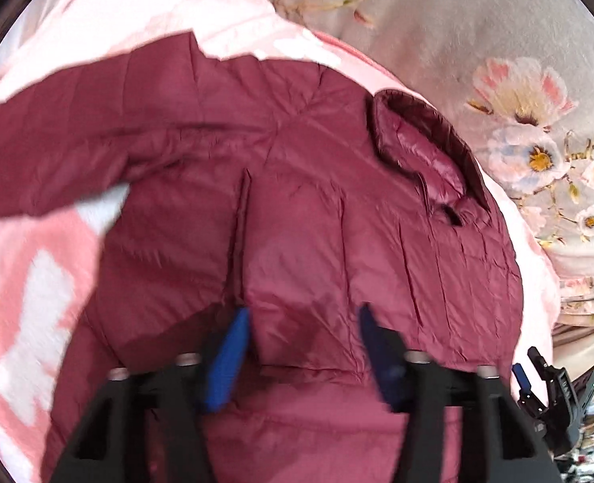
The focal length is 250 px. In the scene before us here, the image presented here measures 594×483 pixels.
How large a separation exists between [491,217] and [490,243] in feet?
0.20

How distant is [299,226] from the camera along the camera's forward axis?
166mm

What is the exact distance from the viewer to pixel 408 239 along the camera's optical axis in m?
0.22

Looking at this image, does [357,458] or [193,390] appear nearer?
[193,390]

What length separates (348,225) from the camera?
187 mm

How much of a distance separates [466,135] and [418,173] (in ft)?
0.98

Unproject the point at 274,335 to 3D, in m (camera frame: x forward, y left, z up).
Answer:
(0.126, 0.012, -0.050)

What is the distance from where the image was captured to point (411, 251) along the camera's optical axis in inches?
8.44

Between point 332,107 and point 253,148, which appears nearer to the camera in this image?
point 253,148

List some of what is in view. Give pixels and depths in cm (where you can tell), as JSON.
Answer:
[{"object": "collar", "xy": [424, 155], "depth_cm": 29.3}, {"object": "grey floral cloth", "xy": [524, 100]}, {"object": "dark red quilted jacket", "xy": [324, 229], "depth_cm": 17.5}, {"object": "pink blanket", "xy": [32, 292]}]

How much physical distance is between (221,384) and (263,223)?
0.334ft

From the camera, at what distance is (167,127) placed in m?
0.14

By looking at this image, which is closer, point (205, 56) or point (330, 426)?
point (330, 426)

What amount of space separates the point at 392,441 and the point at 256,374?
0.12m

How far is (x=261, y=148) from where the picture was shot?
176 millimetres

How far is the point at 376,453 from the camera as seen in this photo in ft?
0.38

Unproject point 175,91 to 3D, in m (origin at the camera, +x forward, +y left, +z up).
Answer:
(0.144, 0.091, 0.111)

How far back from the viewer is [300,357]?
12.4 cm
